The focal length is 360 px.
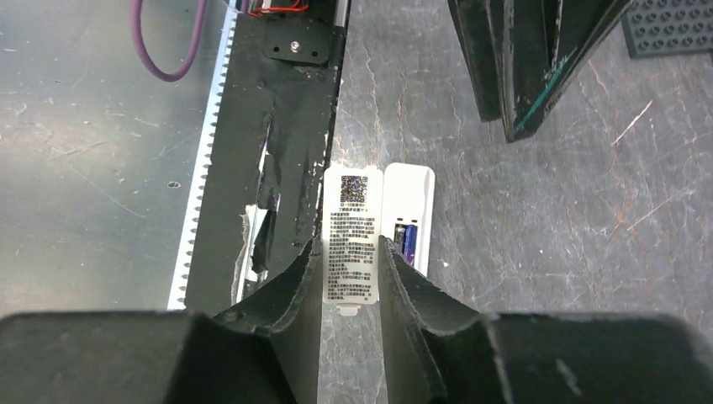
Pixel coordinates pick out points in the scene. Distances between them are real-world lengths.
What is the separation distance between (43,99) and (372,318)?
0.401 meters

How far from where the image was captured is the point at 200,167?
0.361m

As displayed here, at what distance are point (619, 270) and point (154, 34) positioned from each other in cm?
53.6

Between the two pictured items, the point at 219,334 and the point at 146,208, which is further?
the point at 146,208

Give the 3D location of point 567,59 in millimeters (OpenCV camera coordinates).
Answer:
(100, -67, 169)

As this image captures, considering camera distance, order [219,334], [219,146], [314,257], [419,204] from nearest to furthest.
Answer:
[219,334]
[314,257]
[419,204]
[219,146]

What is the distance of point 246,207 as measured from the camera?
35.3 centimetres

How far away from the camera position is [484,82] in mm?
221

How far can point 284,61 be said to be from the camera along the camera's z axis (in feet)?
1.245

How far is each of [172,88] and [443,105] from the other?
28.3cm

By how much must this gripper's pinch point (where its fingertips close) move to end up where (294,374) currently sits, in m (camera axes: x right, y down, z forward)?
(-0.010, 0.015, -0.080)

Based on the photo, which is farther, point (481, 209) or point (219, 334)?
point (481, 209)

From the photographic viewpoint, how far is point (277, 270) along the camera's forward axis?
0.349m

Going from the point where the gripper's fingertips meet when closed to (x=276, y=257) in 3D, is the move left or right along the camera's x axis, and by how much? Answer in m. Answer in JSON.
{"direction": "left", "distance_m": 0.074}

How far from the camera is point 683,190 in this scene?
0.371 meters

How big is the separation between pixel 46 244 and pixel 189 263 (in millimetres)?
141

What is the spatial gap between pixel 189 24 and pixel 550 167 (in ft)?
1.345

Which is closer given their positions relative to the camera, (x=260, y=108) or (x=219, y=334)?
(x=219, y=334)

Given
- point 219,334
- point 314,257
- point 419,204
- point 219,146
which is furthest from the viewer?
point 219,146

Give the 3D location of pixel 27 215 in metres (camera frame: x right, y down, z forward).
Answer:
(-0.319, 0.012, 0.351)

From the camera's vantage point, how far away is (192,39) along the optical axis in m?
0.382

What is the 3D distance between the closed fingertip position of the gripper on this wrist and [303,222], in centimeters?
21.3

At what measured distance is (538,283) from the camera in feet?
1.157

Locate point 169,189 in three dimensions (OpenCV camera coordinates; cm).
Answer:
(-18.3, -1.3, 35.7)

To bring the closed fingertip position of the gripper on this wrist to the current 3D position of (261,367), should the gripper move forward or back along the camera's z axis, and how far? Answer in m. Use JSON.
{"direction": "back", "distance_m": 0.097}

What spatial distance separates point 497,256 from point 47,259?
0.434 metres

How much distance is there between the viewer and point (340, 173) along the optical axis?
14.7 centimetres
